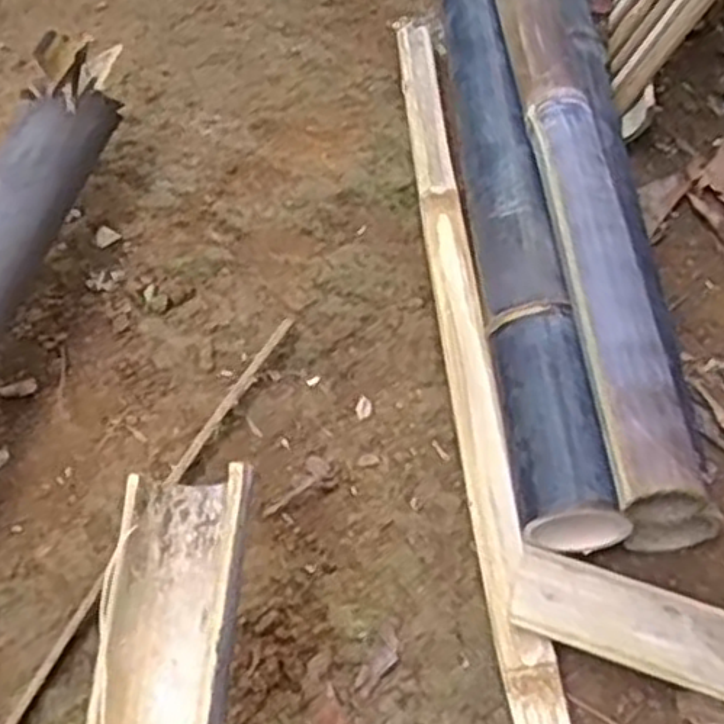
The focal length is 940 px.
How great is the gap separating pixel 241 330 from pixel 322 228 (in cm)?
13.9

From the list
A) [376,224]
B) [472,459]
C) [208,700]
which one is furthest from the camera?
[376,224]

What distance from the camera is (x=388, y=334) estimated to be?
2.763 ft

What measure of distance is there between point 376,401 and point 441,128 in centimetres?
32.4

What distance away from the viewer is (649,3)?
964 millimetres

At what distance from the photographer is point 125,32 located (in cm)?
108.0

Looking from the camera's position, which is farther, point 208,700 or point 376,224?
point 376,224

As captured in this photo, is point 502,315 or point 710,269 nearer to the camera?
point 502,315

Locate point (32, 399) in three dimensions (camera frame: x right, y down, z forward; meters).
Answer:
(-0.274, 0.031, 0.789)

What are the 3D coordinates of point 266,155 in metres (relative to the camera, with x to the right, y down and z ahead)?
(-0.098, -0.212, 0.954)

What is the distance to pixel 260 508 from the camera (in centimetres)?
74.4

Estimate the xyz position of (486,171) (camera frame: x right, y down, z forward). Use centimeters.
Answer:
(11.5, -17.6, 85.4)

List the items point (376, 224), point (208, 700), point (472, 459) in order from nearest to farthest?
point (208, 700) < point (472, 459) < point (376, 224)

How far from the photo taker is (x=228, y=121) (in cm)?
98.2

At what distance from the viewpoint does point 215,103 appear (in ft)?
3.286

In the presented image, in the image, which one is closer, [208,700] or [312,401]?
[208,700]

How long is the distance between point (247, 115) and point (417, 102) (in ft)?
0.596

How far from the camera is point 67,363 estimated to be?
80.3 cm

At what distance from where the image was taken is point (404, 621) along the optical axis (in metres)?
0.700

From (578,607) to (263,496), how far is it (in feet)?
0.831

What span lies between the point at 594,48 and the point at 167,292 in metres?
0.490

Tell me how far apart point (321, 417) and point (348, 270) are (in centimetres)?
15.0

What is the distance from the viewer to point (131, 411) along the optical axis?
0.782m
